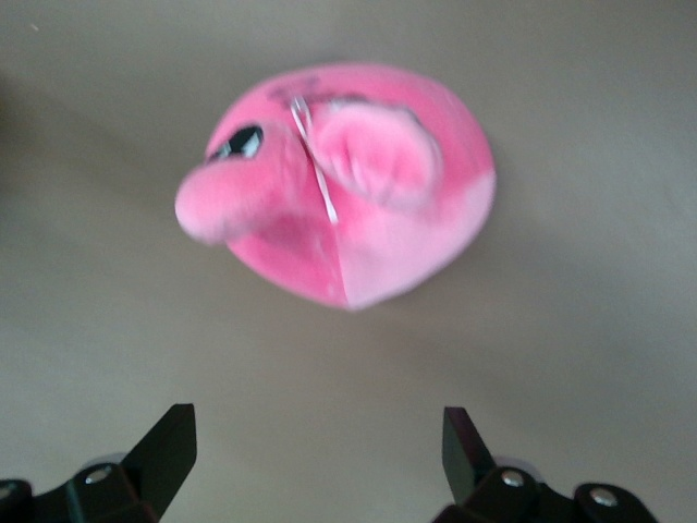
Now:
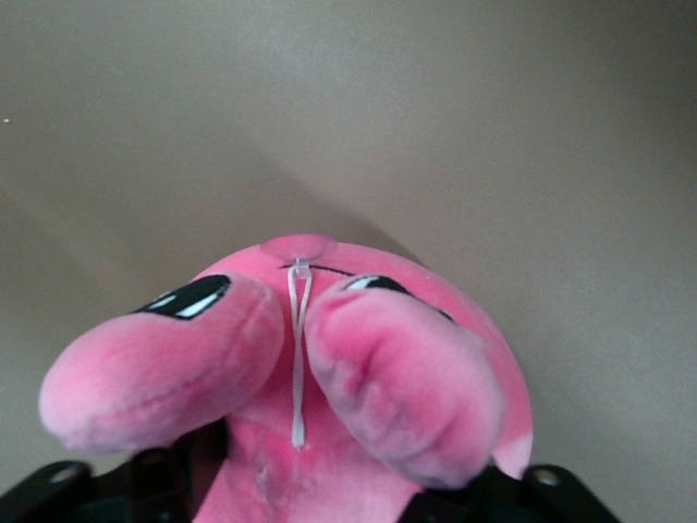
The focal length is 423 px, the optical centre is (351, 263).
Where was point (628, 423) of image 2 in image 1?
[581, 138]
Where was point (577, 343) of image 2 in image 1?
[526, 80]
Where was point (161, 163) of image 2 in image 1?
[160, 24]
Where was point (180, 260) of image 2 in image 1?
[197, 104]
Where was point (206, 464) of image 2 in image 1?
on the gripper
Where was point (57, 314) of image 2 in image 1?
[120, 177]
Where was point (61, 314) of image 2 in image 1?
[123, 176]
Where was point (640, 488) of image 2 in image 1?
[600, 192]
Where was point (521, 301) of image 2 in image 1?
[472, 56]
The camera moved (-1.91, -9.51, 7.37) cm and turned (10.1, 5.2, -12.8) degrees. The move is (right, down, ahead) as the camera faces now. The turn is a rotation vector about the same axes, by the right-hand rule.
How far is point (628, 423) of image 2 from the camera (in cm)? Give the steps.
In image 1: (581, 138)
Lens distortion: small
Without the rotation = (581, 138) rotated by (-10.1, -5.2, 12.8) degrees = (541, 265)
Parallax in y = 265 - 423 = -158 px
Pixels from centre = 265 - 263 = 2 px
Depth = (focal length · move down - pixels from centre · move ahead) / parallax = (423 · (-9.51) - 2 · 7.37) / (-158) = (-4022.73 - 14.74) / (-158) = -4037.47 / (-158) = 25.6 cm
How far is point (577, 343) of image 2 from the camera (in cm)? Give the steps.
In image 1: (526, 80)
Lens distortion: small
Without the rotation = (526, 80) rotated by (-10.1, -5.2, 12.8) degrees = (500, 202)
Parallax in y = 202 - 343 = -141 px
Pixels from centre = 202 - 263 = -61 px
Depth = (focal length · move down - pixels from centre · move ahead) / parallax = (423 · (-9.51) - (-61) · 7.37) / (-141) = (-4022.73 - (-449.57)) / (-141) = -3573.16 / (-141) = 25.3 cm
